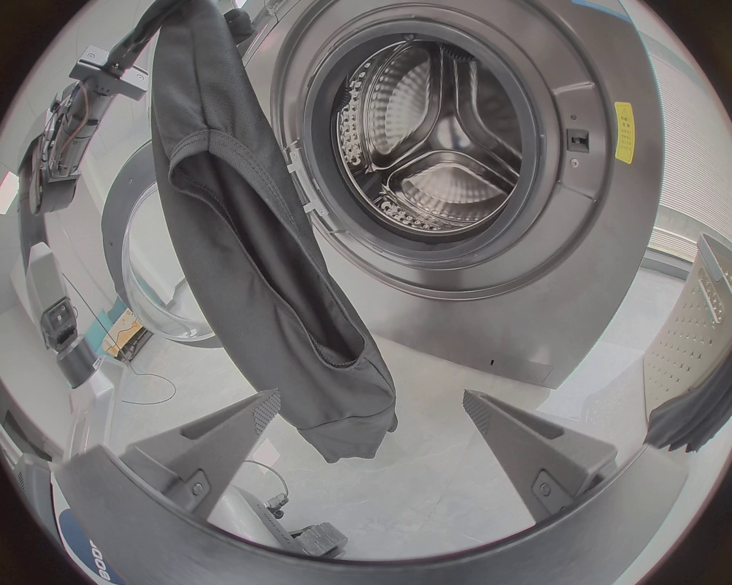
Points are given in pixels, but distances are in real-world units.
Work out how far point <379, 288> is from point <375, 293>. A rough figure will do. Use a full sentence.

distance from point <379, 288> to point <375, 293> is roughly 2 centimeters

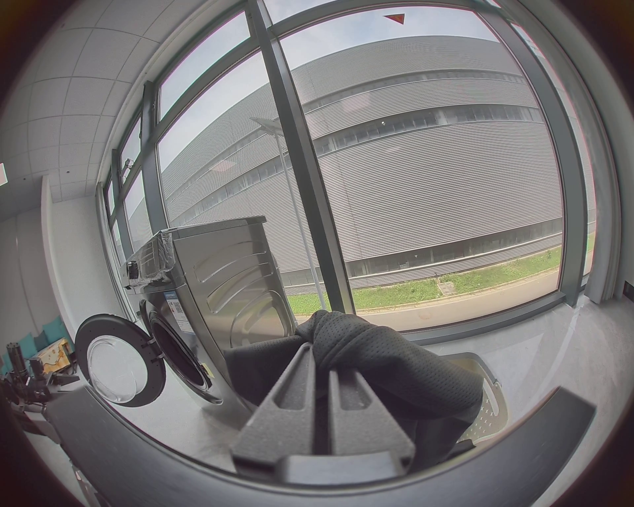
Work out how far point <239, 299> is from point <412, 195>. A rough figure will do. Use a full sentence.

distance from point <239, 299> to point <412, 195> is roughly 80 centimeters

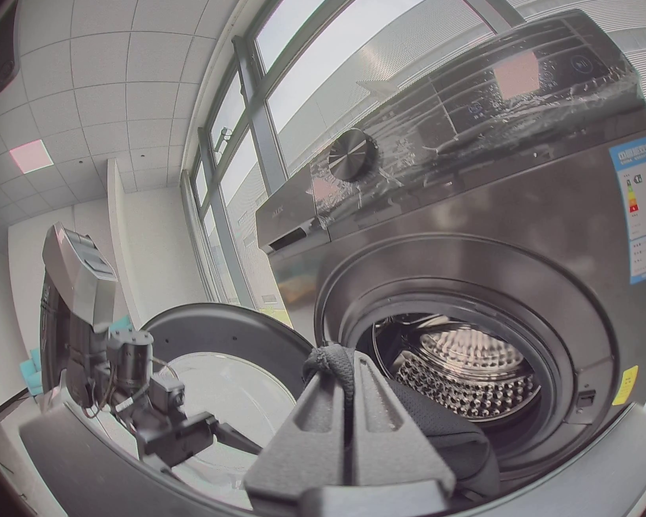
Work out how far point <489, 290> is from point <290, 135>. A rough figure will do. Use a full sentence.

distance from point <489, 290> to point <290, 135> is roughly 151 centimeters

